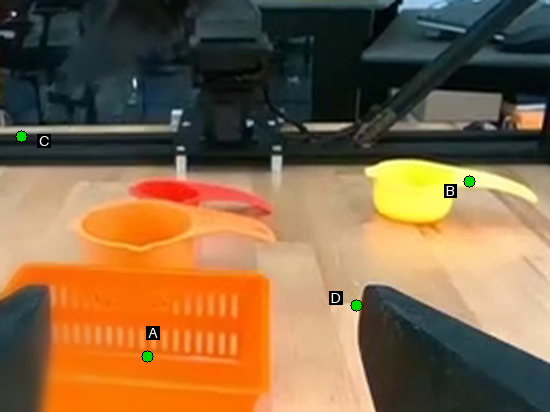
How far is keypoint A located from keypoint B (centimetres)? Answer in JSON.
{"result_cm": 40.1}
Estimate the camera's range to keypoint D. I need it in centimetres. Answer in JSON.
{"result_cm": 48.5}
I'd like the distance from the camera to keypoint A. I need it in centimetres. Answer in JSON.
{"result_cm": 40.1}
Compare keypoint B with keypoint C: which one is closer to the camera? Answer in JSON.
{"result": "keypoint B"}
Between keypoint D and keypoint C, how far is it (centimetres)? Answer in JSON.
{"result_cm": 52.5}
